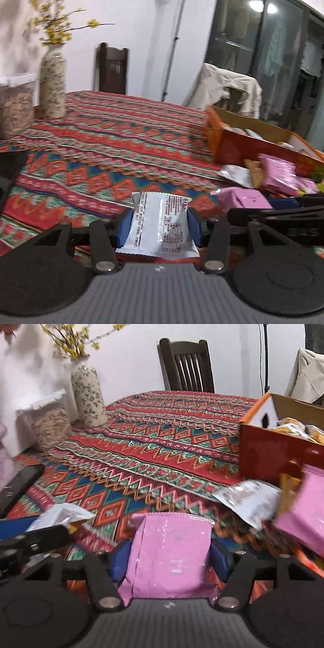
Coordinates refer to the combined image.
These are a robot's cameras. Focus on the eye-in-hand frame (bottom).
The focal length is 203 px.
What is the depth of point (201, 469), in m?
0.267
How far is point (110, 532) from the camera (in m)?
0.198
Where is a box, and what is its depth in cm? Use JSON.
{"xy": [278, 451], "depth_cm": 19.1}
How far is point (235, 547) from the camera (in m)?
0.168
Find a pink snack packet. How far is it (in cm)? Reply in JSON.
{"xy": [170, 552], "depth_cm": 11.7}
